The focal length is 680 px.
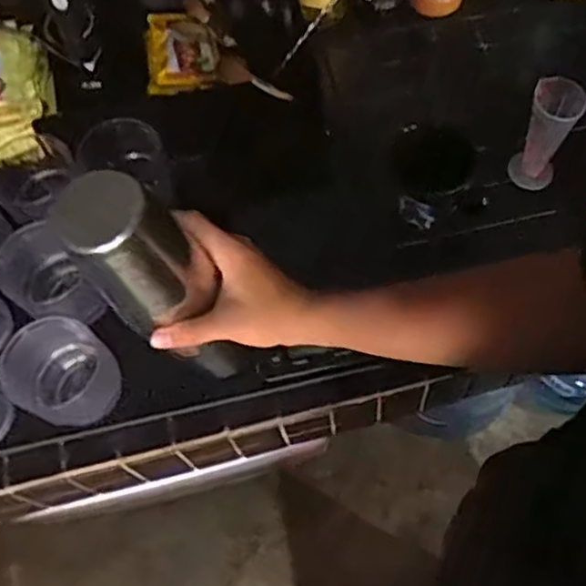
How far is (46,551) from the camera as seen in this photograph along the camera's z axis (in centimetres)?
148.5

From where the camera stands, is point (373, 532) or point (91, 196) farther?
point (373, 532)

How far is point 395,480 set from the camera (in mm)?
1541

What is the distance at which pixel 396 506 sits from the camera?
1.54 m

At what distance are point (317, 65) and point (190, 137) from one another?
0.18 m

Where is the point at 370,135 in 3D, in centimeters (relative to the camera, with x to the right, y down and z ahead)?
(10.0, -20.1, 85.1)

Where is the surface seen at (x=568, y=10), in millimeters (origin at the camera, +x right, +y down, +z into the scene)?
(386, -397, 904)

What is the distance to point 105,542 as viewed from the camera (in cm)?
148.8

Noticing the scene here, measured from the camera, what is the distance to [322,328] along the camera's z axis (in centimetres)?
53.5

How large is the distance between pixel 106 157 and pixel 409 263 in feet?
1.22

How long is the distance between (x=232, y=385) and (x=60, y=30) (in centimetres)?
38.1

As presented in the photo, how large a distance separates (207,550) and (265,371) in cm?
97.0

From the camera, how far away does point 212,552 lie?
151.0 cm

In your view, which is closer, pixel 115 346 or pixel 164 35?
pixel 115 346

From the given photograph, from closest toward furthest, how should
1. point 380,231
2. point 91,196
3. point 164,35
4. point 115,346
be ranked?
point 91,196 < point 115,346 < point 164,35 < point 380,231

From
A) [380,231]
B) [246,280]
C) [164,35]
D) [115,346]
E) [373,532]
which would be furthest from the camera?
[373,532]

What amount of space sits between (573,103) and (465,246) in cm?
20.4

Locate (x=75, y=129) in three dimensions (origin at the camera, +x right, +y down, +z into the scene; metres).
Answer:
(-0.226, -0.174, 0.748)

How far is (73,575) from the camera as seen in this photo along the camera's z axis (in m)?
1.47

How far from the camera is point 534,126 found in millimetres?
707

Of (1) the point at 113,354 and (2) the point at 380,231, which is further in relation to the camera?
(2) the point at 380,231

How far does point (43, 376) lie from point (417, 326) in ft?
1.27

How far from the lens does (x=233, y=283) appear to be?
0.55 m
